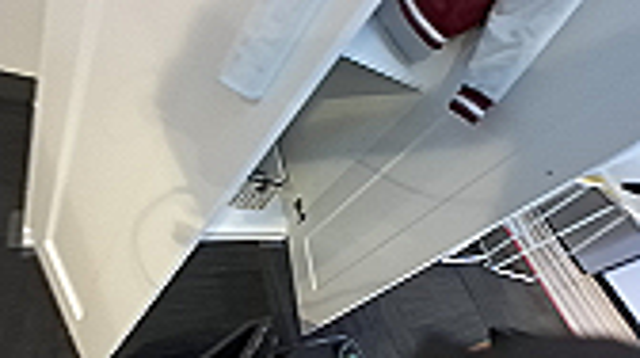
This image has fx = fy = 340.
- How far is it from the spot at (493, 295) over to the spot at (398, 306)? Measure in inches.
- 35.1 inches
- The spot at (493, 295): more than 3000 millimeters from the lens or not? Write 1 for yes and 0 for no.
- 0
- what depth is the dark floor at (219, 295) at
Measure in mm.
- 1096 millimeters
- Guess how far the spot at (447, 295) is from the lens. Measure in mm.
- 1794 millimeters
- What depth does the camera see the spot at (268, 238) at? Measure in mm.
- 1324 millimeters
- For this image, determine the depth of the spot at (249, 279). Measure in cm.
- 119.6 centimeters
